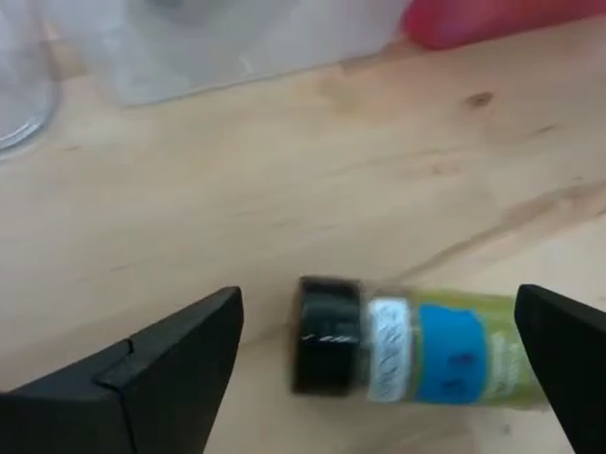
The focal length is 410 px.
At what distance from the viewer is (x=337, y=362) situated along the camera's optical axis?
0.139 metres

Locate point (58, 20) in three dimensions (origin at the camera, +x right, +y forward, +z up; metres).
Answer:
(-0.117, 0.208, 0.099)

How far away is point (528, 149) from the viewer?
0.702 feet

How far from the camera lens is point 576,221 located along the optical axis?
20.4 centimetres

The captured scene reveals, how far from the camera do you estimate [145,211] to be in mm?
187

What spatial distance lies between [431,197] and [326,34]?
0.344 feet

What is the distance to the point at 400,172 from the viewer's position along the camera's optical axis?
20.3 cm

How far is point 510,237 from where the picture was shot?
0.199 metres

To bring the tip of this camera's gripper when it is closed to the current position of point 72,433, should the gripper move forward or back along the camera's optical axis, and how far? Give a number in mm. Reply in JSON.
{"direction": "back", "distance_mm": 55}

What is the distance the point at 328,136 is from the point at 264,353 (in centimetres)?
10.7

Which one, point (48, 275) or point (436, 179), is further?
point (436, 179)

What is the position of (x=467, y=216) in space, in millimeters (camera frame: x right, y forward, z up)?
(83, 200, 5)

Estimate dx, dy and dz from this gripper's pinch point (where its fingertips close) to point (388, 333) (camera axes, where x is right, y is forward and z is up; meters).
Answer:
(0.009, 0.032, -0.017)

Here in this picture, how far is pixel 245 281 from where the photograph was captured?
0.599 feet

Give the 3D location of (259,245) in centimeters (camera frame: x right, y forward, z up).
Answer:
(-1.9, 18.7, -0.8)

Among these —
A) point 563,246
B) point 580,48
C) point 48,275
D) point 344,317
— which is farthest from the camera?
point 580,48

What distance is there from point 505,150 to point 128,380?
0.212 meters

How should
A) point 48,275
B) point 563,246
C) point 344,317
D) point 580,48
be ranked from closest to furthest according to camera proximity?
point 344,317 → point 48,275 → point 563,246 → point 580,48

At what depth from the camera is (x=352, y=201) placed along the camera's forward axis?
19.7cm

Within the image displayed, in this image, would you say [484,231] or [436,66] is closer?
[484,231]

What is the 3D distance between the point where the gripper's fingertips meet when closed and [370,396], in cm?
5.4

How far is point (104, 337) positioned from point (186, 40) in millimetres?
145

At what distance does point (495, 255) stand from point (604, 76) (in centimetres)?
14.5

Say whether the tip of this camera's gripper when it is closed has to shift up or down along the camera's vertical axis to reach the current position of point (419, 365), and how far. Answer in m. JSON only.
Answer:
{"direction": "down", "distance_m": 0.028}

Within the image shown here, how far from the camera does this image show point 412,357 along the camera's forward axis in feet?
0.450

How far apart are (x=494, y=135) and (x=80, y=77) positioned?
0.687 ft
